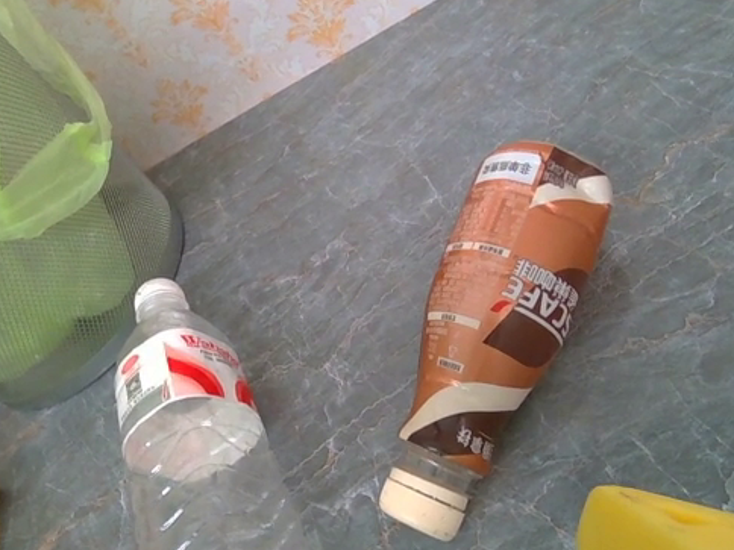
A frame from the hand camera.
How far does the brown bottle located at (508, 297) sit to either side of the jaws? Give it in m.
right by 0.086 m
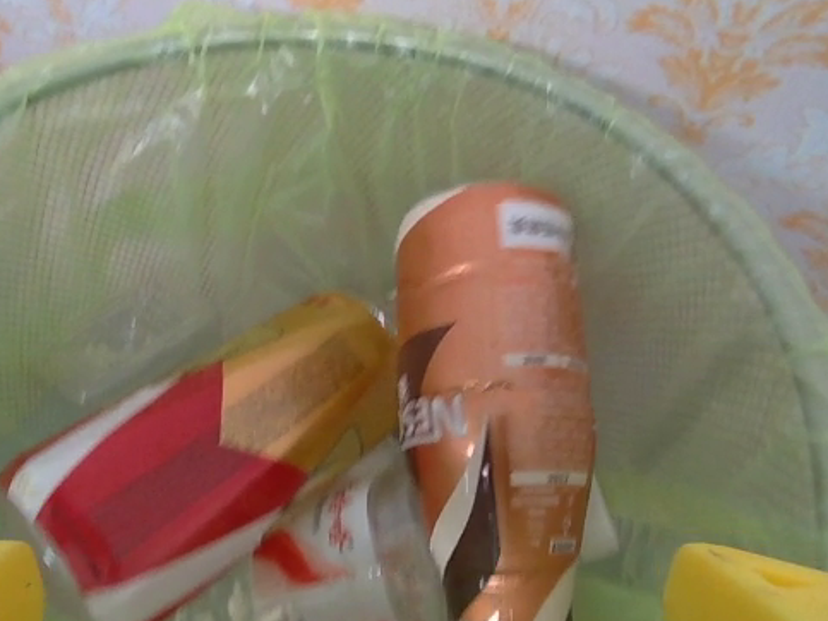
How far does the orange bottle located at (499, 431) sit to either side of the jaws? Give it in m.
right by 0.035 m
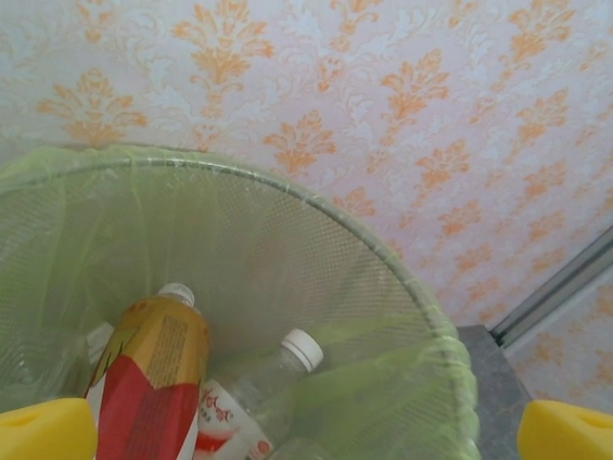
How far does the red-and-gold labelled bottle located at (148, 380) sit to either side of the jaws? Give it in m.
left by 0.087 m
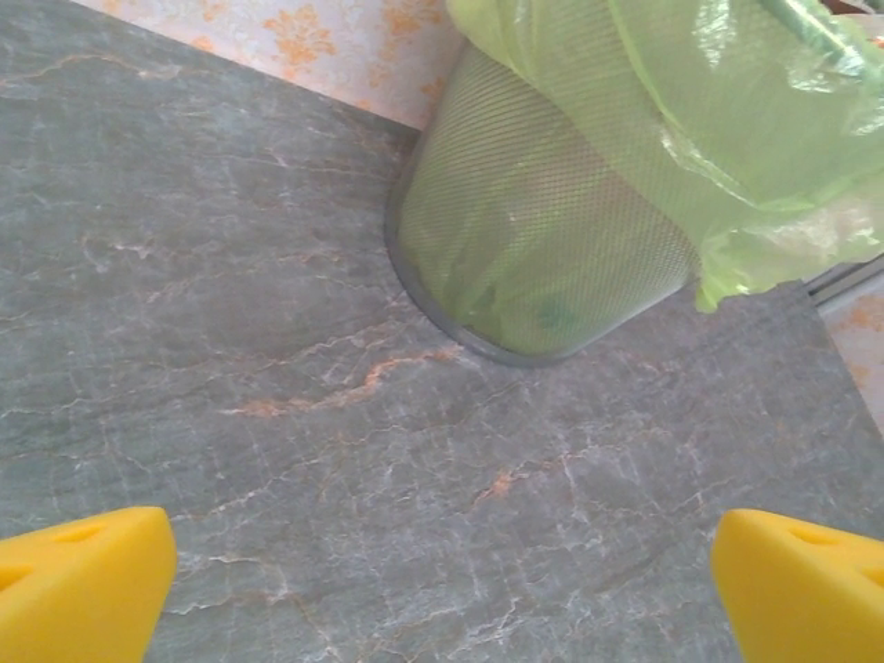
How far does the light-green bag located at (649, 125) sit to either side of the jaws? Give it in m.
right by 0.091 m
